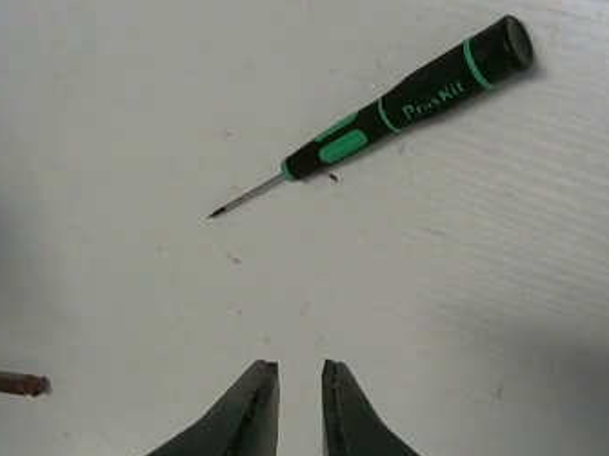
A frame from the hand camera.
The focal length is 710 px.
**Say someone nudges the screwdriver at (x=497, y=51) straight away from the middle of the picture. Would it slide right or left?
(a) left
(b) right**
b

**Which side, right or left, should the arm veer to deliberately nudge the screwdriver at (x=497, y=51)?
(a) left
(b) right**
b

